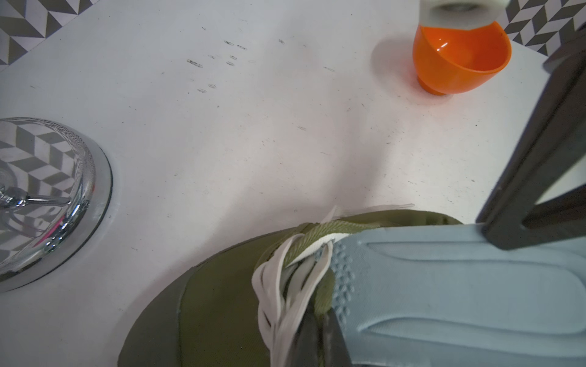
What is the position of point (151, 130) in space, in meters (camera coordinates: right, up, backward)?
(-0.172, 0.065, -0.228)

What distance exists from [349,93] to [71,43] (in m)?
0.358

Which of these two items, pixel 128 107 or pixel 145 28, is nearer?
pixel 128 107

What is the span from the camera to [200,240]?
0.194 m

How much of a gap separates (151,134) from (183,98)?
5.5cm

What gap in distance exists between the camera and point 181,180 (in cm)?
21.2

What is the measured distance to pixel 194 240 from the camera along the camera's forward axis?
19.4 cm

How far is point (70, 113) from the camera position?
227 mm

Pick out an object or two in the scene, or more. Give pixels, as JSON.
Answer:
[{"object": "olive shoe", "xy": [222, 301]}, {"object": "orange cup", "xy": [460, 60]}]

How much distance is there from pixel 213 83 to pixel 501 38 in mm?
358

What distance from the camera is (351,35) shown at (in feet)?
1.005

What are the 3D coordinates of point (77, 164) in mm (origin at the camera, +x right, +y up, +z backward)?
(-208, 24, -187)

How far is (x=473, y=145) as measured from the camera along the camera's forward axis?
261mm

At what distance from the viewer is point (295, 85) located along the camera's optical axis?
26.6 centimetres

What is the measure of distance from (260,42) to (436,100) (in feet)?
0.829

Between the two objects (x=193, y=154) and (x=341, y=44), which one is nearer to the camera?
(x=193, y=154)

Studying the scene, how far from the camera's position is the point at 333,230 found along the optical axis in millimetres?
116

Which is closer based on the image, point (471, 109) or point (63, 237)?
point (63, 237)
